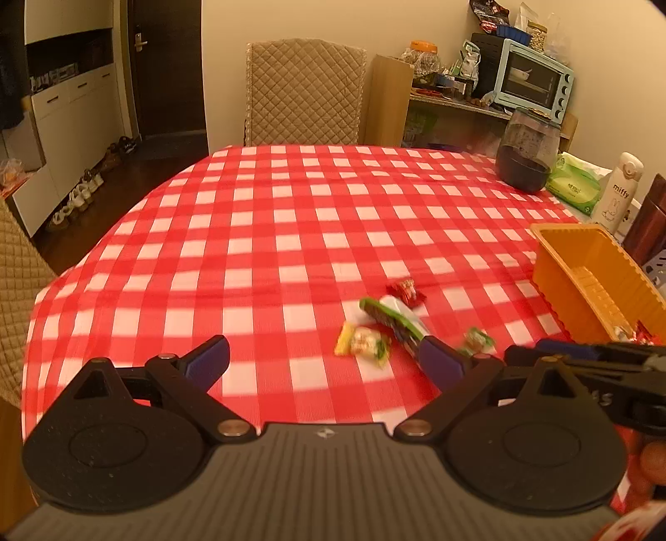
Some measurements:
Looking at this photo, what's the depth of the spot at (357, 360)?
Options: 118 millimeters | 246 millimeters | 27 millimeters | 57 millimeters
246 millimeters
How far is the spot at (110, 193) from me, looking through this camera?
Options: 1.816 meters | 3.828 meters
1.816 meters
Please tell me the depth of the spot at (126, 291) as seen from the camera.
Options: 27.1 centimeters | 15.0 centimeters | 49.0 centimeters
27.1 centimeters
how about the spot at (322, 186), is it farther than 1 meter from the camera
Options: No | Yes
No
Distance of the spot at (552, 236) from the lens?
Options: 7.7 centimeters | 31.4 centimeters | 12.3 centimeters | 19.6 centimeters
31.4 centimeters
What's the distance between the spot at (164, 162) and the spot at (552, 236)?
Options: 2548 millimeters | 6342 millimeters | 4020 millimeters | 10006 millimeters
2548 millimeters
